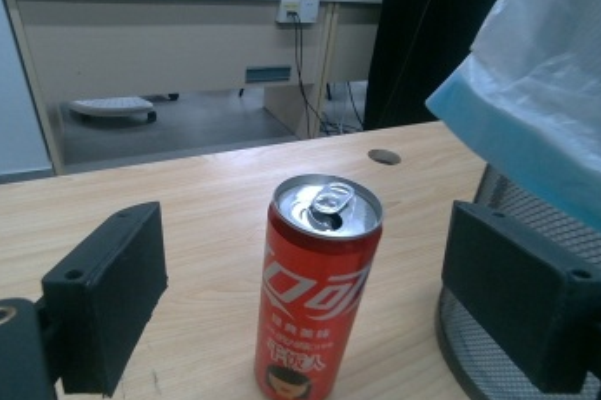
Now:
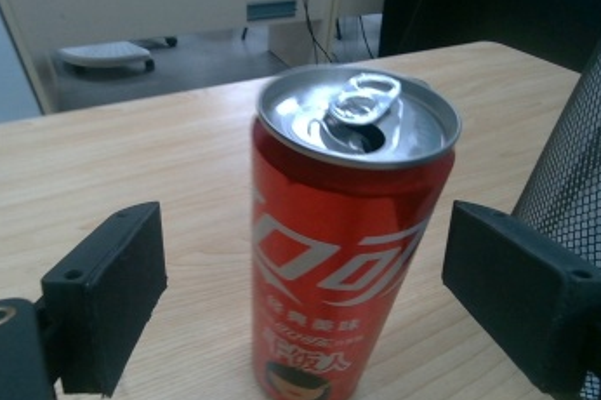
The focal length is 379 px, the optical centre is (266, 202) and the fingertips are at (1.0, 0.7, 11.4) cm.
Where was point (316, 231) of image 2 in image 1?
[303, 272]
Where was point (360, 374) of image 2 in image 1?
[334, 379]
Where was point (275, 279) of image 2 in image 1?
[277, 302]
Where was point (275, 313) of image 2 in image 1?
[276, 326]
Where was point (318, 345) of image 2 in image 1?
[304, 348]
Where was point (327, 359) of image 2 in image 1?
[309, 360]
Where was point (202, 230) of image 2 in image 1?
[214, 273]
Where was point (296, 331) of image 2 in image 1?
[289, 338]
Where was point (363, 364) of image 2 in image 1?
[335, 369]
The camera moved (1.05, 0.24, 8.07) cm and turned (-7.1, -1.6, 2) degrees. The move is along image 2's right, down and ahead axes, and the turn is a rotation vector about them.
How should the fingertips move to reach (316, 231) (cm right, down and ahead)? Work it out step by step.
Match in image 1: (303, 272)
Lens distortion: small
Corrected for the turn = (303, 272) rotated by (7.1, 1.6, -2) degrees = (315, 223)
Disparity in y = 223 - 231 = -8 px, too small to triangulate
Depth ≈ 10.2 cm
Right of the camera = (x - centre x) · depth / focal length = (316 - 266) · 10.2 / 379 = 1.3 cm
Down from the camera = (y - centre y) · depth / focal length = (231 - 202) · 10.2 / 379 = 0.8 cm
From the fingertips = (right, down, depth) - fingertips = (1.3, 0.8, 10.2) - (1.0, 0.7, 11.4) = (0.3, 0.1, -1.2) cm
If I closed now, would that point be between the fingertips? yes
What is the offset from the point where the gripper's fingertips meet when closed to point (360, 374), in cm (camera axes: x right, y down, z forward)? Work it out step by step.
Match in image 1: (334, 379)
Lens distortion: small
Corrected for the turn = (334, 379) rotated by (7.1, 1.6, -2) degrees = (347, 323)
Disparity in y = 323 - 374 = -51 px
Pixels from centre = 323 - 202 = 121 px
Depth = (focal length · move down - pixels from centre · move ahead) / disparity = (379 · 0.24 - 121 · 8.07) / (-51) = (90.96 - 976.47) / (-51) = -885.51 / (-51) = 17.4 cm
Right of the camera = (x - centre x) · depth / focal length = (360 - 266) · 17.4 / 379 = 4.3 cm
Down from the camera = (y - centre y) · depth / focal length = (374 - 202) · 17.4 / 379 = 7.9 cm
From the fingertips = (right, down, depth) - fingertips = (4.3, 7.9, 17.4) - (1.0, 0.7, 11.4) = (3.3, 7.2, 6.0) cm
If I closed now, would that point be between the fingertips? no
